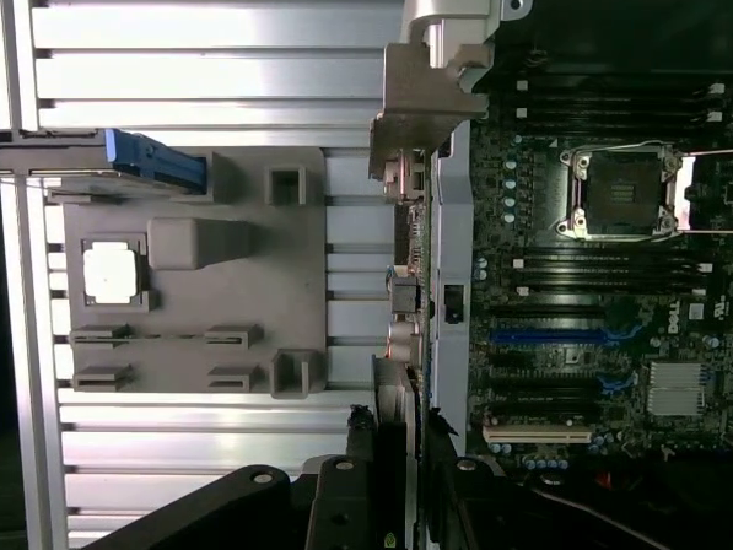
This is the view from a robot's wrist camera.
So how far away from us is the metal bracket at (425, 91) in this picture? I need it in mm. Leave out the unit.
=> 111
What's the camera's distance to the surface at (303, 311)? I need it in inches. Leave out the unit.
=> 16.1
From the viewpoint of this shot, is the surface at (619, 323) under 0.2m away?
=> No.
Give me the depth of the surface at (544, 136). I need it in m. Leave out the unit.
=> 0.376
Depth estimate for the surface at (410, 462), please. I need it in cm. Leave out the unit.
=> 12.7
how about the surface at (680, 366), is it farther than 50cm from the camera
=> No.
